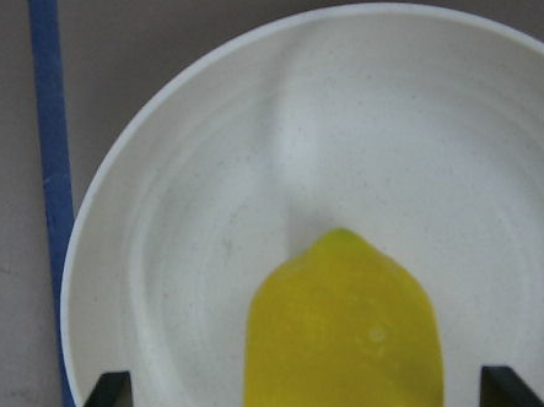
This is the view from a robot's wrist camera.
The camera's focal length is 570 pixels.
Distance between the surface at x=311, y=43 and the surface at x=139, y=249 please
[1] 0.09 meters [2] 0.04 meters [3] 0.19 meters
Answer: 1
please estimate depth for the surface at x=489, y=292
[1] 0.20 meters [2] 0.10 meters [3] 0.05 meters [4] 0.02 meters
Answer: 1
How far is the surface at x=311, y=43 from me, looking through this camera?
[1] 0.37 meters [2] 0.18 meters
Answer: 2
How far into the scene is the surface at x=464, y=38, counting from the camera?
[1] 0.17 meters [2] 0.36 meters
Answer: 1
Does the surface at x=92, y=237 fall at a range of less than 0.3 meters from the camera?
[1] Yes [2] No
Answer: 1
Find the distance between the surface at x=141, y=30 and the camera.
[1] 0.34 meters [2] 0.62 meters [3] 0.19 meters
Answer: 3
